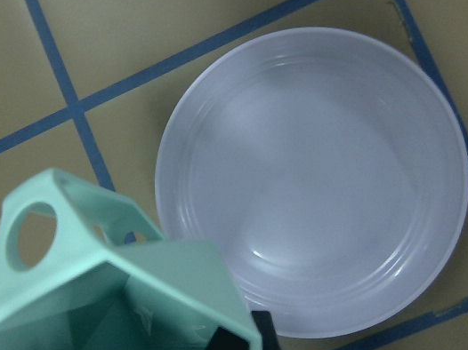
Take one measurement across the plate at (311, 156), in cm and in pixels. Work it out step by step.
Real size ≈ 19.6 cm
Edges: (203, 72), (435, 276)
Size in the image = √((435 - 203)² + (276 - 72)²) = 309 px
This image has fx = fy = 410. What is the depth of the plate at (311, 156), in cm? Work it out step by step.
Depth = focal length × real size / size in the image = 410 × 19.6 / 309 = 26.0 cm
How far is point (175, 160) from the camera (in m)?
0.281
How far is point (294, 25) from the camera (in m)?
0.294
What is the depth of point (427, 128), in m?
0.268
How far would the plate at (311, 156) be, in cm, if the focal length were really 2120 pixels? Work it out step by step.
Depth = focal length × real size / size in the image = 2120 × 19.6 / 309 = 134.5 cm
